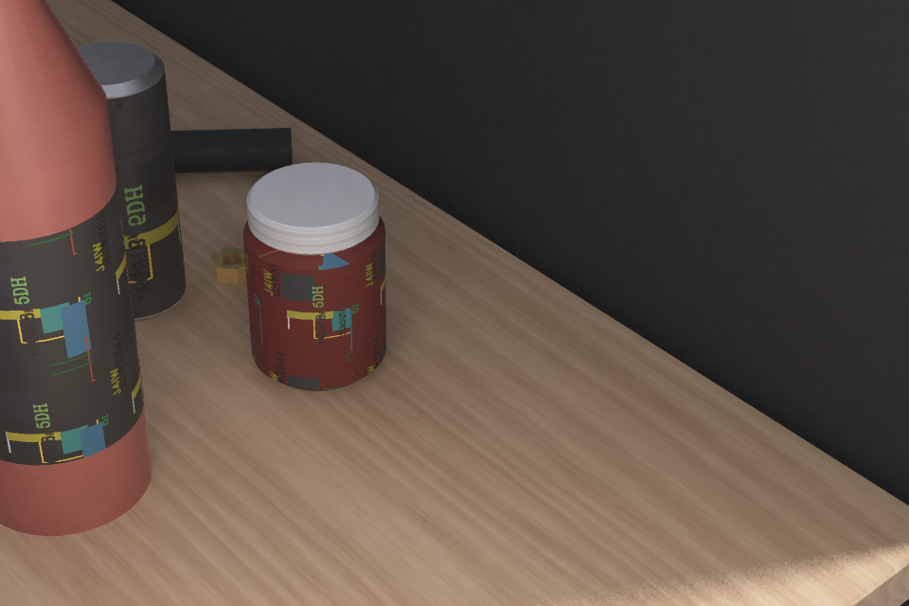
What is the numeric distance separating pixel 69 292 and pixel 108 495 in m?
0.108

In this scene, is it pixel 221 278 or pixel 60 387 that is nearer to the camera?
pixel 60 387

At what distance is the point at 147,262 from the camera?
2.588 ft

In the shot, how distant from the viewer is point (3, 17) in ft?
1.863

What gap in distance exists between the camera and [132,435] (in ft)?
2.238

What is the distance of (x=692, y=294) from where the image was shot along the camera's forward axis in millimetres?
786

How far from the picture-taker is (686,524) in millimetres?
696

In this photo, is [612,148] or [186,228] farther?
[186,228]

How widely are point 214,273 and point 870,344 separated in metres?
0.341

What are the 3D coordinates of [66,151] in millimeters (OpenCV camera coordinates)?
(-142, -56, 588)

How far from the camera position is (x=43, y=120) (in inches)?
22.83

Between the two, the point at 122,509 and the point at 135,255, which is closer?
the point at 122,509

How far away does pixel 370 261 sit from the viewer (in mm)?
734

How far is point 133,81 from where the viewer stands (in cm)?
73.7

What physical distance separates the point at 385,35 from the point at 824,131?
306mm

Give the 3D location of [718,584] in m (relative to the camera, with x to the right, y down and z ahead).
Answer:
(0.110, 0.117, 0.666)

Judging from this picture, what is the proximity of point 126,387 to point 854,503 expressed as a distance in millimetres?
321
